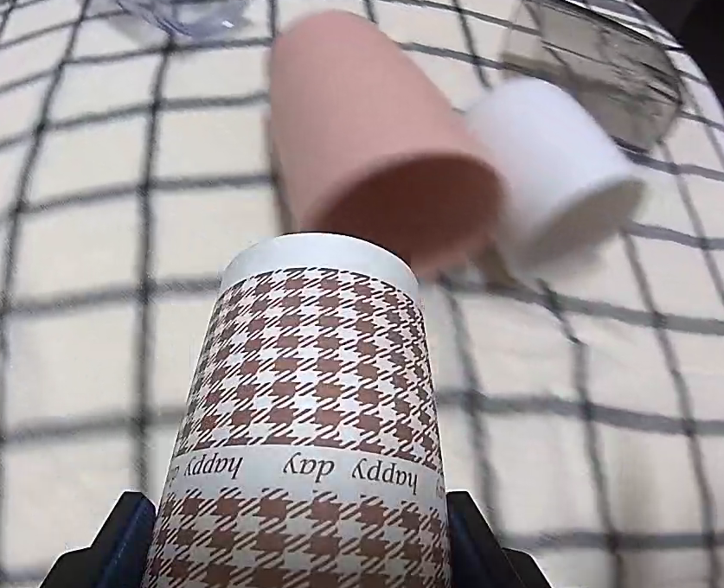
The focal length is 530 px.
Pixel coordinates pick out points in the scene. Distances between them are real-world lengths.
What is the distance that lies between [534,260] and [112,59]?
23.7 cm

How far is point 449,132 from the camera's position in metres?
0.155

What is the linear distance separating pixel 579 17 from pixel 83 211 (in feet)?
0.855

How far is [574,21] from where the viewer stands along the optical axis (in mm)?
236

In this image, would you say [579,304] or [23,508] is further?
[579,304]

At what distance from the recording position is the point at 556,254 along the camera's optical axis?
0.205m

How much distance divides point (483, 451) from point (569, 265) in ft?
0.309

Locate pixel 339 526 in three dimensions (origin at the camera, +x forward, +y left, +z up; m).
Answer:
(0.078, 0.003, -0.036)

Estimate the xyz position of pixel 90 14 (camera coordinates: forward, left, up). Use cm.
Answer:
(27.1, 16.2, 18.5)

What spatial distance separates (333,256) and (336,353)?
0.024 meters

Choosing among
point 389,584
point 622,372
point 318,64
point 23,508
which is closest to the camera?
point 389,584

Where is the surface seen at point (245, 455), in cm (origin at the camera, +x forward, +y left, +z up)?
(8.5, 1.9, -2.7)

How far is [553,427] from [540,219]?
0.253 ft

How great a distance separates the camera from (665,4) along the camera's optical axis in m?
0.741

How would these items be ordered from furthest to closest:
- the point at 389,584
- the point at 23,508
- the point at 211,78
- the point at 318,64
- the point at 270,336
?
the point at 211,78 > the point at 318,64 > the point at 23,508 > the point at 270,336 > the point at 389,584

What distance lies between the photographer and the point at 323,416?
9.0cm

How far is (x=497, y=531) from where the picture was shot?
167 mm

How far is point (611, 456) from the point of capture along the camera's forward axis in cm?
18.7

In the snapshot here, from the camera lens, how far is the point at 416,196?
0.644ft

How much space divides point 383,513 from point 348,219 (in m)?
0.131

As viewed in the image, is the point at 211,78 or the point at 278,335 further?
the point at 211,78

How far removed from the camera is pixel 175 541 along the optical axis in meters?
0.079

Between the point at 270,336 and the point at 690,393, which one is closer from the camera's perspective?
the point at 270,336
